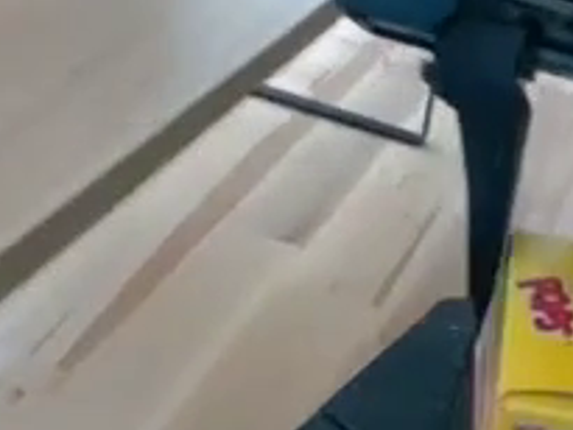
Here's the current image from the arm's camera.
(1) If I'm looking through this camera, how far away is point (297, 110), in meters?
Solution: Looks like 0.541 meters.
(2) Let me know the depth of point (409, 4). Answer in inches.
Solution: Somewhere near 9.1 inches.
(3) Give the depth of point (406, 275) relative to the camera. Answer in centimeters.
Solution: The depth is 42.6 centimeters.
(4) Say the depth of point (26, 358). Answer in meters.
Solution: Depth: 0.374 meters.
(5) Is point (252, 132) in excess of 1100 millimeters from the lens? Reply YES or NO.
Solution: NO
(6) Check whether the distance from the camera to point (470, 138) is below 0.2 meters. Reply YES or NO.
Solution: NO
